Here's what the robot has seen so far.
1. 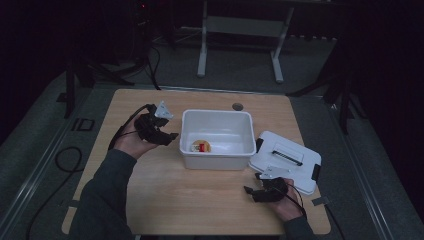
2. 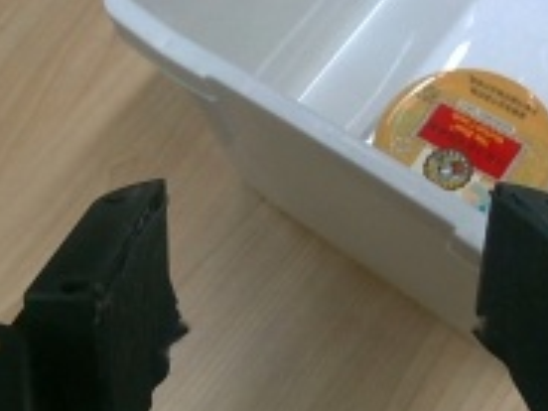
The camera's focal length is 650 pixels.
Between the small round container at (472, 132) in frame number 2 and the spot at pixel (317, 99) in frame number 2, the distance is 0.08m.
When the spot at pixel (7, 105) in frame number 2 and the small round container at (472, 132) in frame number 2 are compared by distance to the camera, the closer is the small round container at (472, 132) in frame number 2.
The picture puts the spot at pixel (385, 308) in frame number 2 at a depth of 0.26m.
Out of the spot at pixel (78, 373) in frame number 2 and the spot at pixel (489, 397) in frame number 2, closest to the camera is the spot at pixel (78, 373) in frame number 2.
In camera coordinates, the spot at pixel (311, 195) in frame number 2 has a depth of 0.22m.
